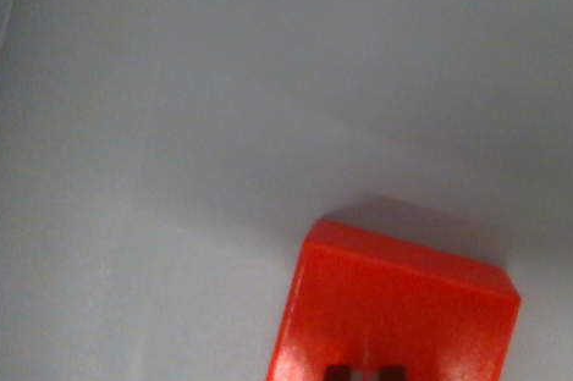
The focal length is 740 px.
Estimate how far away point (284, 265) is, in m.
0.159
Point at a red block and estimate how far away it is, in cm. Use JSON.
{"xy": [375, 301], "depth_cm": 14.0}
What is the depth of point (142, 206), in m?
0.159
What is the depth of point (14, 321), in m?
0.161
